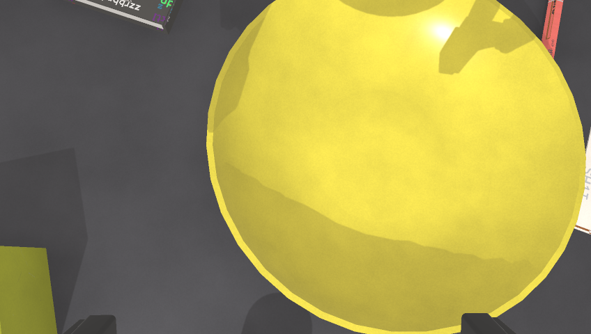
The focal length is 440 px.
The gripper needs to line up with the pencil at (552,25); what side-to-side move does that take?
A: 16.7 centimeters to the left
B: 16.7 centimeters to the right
B
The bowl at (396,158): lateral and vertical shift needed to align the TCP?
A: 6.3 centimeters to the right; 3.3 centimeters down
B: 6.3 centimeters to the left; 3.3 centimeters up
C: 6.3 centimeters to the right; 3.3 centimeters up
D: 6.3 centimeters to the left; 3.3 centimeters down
C
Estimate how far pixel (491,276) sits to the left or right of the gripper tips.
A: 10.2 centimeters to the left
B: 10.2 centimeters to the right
B
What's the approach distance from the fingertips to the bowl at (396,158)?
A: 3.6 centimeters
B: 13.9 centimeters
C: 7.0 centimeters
B
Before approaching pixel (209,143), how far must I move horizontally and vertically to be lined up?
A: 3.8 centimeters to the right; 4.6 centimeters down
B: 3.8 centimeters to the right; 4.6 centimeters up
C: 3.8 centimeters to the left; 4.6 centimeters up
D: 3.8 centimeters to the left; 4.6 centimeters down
C
